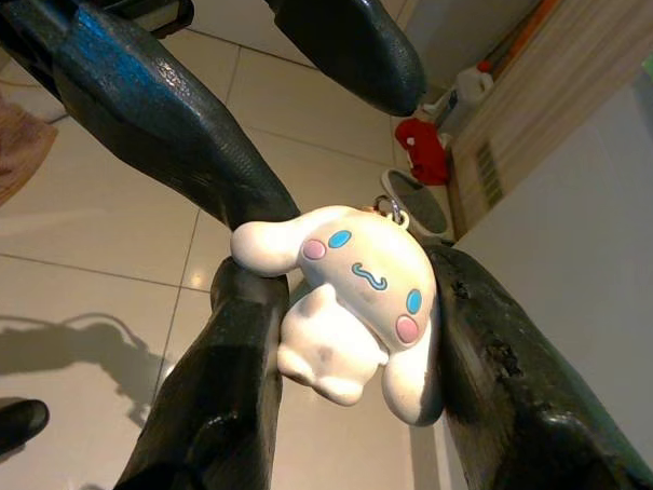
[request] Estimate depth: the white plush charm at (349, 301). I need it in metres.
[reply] Approx. 0.079 m.
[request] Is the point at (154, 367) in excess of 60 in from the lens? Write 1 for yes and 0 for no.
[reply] 0
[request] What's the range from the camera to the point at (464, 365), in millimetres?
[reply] Approx. 69 mm.
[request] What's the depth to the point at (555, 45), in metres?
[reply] Approx. 0.935 m.
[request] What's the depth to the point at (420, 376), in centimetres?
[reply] Approx. 7.7 cm.
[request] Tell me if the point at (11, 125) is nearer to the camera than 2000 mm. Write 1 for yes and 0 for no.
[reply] 1
